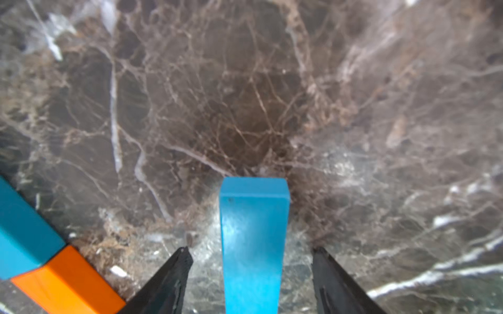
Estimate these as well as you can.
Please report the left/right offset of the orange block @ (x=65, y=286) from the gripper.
4.0 in left.
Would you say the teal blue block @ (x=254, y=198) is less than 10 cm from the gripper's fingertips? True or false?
True.
